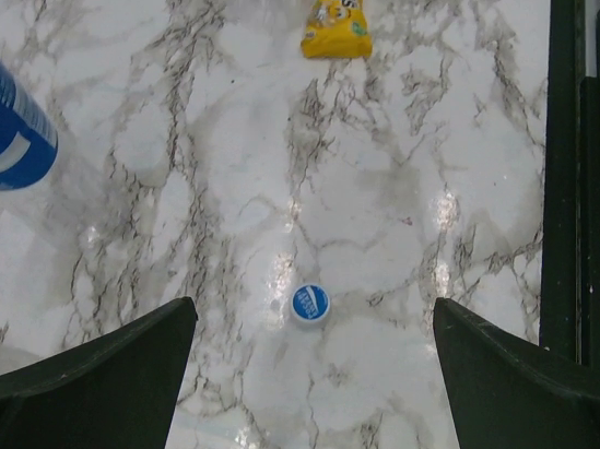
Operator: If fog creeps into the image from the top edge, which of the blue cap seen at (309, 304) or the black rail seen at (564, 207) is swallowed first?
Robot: the black rail
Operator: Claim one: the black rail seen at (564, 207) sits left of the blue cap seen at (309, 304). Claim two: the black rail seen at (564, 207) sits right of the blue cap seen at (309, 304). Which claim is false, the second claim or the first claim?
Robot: the first claim
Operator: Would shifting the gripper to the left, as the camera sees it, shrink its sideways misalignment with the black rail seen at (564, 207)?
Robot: no
